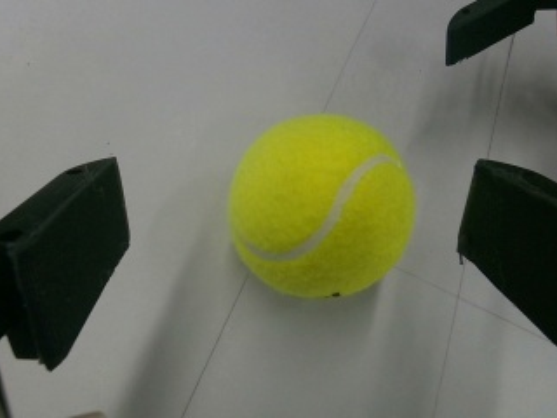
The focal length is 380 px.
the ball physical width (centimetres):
6.1
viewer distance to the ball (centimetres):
10.8
